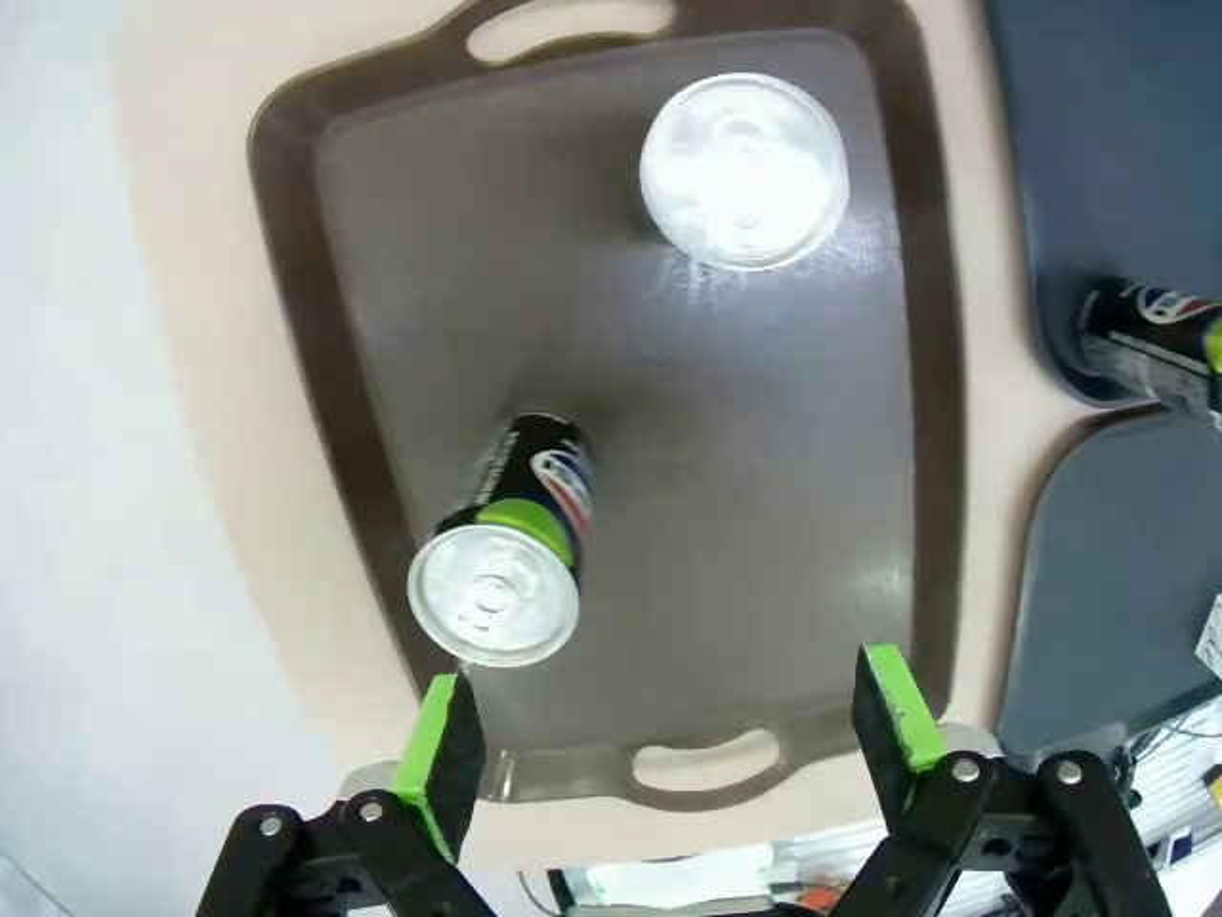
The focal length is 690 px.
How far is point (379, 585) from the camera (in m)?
0.315
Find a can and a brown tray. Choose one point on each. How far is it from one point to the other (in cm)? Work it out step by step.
Can: at (493, 574), depth ≈ 20.4 cm
Brown tray: at (472, 268), depth ≈ 28.4 cm
Difference in the image plane ≈ 11.9 cm
Depth difference = 28.4 − 20.4 = 8.0 cm
Total distance = √(difference in the image plane² + depth difference²) = √(11.9² + 8.0²) = 14.3 cm
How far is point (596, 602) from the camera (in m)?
0.344
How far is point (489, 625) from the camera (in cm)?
21.0
